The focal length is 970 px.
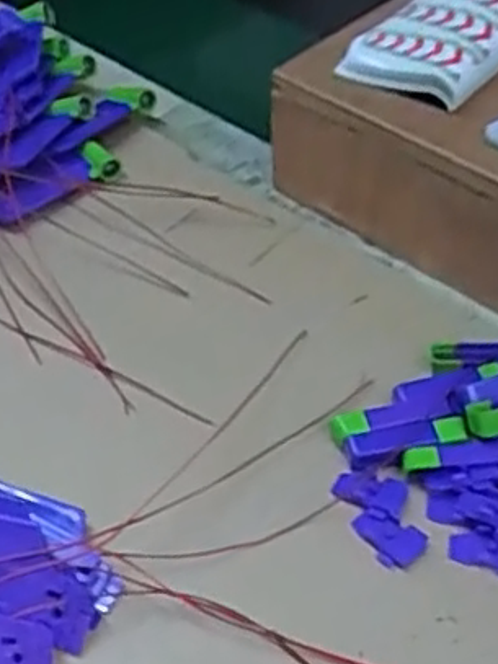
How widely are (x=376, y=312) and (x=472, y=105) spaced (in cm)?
9.1

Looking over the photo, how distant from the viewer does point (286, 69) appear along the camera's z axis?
44.3 cm

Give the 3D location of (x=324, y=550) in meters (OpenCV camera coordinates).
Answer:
(0.027, 0.077, 0.336)

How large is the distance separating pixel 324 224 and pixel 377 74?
72mm

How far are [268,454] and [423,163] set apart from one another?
0.135 m

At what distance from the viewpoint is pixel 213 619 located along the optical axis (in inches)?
12.36

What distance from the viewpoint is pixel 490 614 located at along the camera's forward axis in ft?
1.043

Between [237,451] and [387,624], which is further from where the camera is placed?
[237,451]

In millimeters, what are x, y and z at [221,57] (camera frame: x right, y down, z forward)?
(-23, -213, 809)

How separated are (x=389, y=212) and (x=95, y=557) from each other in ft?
0.678

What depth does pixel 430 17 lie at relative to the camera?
1.426 ft

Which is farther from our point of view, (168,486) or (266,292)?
(266,292)

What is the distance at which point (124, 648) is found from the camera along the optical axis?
1.018 ft

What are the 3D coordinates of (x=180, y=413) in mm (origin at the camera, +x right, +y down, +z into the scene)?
(-27, 32, 379)

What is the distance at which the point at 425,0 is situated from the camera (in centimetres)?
44.1

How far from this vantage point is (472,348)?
38.6 centimetres

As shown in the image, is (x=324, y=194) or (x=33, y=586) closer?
(x=33, y=586)

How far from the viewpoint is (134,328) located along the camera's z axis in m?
0.414

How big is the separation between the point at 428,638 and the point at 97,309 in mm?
204

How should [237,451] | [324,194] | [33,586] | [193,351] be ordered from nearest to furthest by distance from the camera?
[33,586]
[237,451]
[193,351]
[324,194]

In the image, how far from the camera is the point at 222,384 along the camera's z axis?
0.386 m

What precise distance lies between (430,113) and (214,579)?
21.2 cm

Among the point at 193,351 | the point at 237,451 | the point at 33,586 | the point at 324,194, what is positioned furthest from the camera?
the point at 324,194
